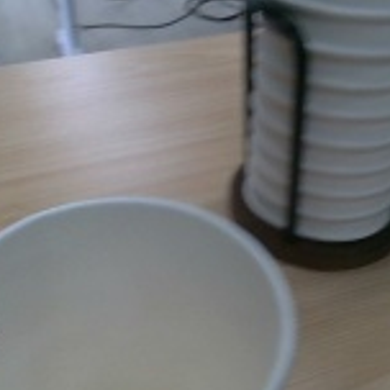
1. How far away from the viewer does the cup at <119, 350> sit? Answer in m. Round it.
0.20
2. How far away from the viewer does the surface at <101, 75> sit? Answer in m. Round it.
0.46
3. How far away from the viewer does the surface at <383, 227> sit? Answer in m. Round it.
0.30
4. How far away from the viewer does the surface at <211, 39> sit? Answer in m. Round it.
0.52
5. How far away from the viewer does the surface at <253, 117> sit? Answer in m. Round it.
0.29
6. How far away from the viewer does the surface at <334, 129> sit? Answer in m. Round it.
0.25
